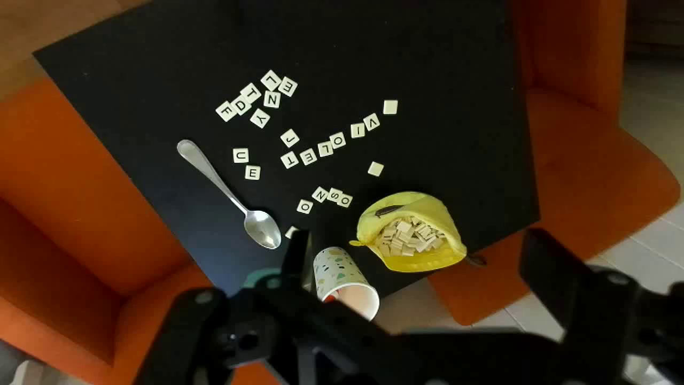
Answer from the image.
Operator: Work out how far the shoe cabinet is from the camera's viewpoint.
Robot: I can't find the shoe cabinet in this picture.
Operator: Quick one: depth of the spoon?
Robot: Approx. 54 cm
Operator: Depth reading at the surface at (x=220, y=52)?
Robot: Approx. 46 cm
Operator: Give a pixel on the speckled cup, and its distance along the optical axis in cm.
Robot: (x=338, y=268), 56 cm
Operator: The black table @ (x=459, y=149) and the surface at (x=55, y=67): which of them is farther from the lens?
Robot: The black table @ (x=459, y=149)
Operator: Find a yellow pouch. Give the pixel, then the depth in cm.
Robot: (x=427, y=262), 63 cm
